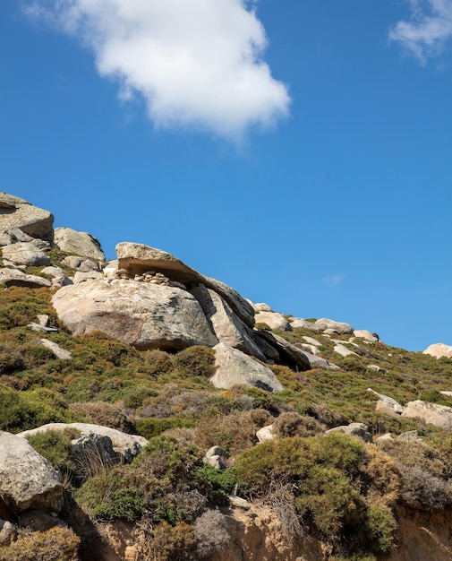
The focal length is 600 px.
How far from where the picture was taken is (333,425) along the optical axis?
758 inches

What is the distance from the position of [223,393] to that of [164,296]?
10.8 meters

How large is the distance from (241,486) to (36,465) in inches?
190

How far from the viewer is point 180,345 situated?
28766 mm

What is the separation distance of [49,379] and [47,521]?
1311 centimetres

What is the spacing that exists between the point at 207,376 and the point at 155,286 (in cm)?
763

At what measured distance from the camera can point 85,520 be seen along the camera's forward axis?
890 centimetres

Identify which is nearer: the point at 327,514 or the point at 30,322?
the point at 327,514

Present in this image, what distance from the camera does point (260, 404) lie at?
19047mm

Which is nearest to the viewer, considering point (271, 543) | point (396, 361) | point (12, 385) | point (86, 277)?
point (271, 543)

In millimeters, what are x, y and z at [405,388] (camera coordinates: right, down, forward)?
(11350, 6805, 37812)

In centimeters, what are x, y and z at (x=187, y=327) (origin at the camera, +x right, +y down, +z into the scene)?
(-192, 235, 2994)

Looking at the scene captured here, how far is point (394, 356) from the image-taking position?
55.3 m

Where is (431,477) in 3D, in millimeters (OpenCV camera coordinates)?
(4956, 4730, 14430)

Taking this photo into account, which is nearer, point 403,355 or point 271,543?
point 271,543

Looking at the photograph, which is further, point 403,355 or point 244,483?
point 403,355

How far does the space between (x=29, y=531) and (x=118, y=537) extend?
173 cm

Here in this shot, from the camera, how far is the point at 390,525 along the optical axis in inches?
496

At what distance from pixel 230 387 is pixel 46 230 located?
133 ft

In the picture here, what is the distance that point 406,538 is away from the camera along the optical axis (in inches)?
528

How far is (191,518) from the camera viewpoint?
9711 millimetres

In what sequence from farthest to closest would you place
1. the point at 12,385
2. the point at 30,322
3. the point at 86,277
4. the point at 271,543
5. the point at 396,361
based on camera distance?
the point at 396,361 → the point at 86,277 → the point at 30,322 → the point at 12,385 → the point at 271,543

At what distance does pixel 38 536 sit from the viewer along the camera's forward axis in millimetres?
7504
